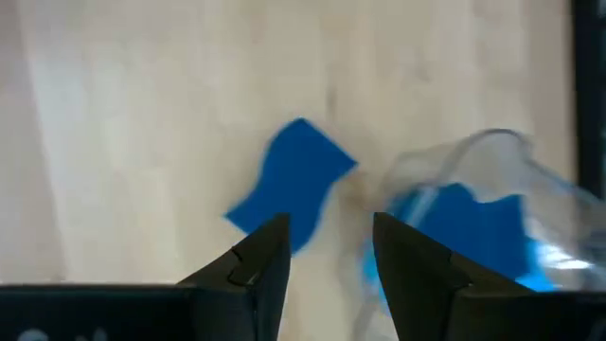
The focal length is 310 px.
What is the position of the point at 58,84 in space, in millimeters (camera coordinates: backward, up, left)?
(-249, 73, 204)

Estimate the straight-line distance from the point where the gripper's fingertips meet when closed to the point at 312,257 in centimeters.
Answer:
17.4

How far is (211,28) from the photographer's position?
25.8 centimetres

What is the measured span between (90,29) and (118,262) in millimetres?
196

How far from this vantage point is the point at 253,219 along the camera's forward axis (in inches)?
10.28

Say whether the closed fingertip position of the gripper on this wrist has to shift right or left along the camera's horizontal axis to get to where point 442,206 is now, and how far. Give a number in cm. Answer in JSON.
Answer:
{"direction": "right", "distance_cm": 9.3}

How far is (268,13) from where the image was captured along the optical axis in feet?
0.859

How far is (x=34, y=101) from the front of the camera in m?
0.248

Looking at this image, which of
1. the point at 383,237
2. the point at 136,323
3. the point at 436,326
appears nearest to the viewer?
the point at 136,323

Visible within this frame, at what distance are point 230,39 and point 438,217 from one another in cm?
22.2

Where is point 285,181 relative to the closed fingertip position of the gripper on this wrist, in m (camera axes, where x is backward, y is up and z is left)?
(-0.149, 0.013, 0.027)

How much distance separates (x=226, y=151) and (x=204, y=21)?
0.111m

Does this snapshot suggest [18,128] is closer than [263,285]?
No

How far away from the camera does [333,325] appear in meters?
0.278

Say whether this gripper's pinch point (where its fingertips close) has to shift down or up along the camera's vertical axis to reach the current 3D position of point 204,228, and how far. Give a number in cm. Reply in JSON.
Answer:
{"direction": "down", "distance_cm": 2.9}

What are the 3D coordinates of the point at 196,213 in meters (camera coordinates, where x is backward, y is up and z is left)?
(-0.263, -0.034, 0.094)

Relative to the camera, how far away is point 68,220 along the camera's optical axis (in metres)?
0.254

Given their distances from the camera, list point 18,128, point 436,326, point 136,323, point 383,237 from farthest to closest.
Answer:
1. point 18,128
2. point 383,237
3. point 436,326
4. point 136,323

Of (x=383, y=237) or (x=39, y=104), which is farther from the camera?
(x=39, y=104)

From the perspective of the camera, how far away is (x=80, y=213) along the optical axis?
25.5 centimetres

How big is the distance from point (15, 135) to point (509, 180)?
17.18 inches

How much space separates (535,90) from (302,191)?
24.3cm

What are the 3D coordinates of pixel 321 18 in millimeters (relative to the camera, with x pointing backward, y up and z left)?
(-266, 135, -14)

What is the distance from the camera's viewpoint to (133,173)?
25.7 cm

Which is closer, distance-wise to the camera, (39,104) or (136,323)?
(136,323)

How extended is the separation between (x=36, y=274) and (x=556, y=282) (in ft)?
1.557

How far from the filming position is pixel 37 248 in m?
0.253
